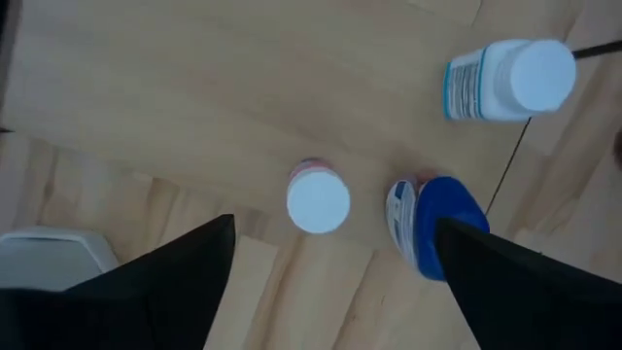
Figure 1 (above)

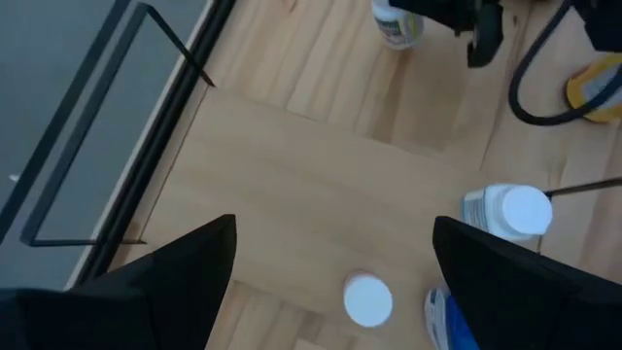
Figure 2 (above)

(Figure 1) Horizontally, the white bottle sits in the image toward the right.
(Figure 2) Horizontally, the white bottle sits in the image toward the right.
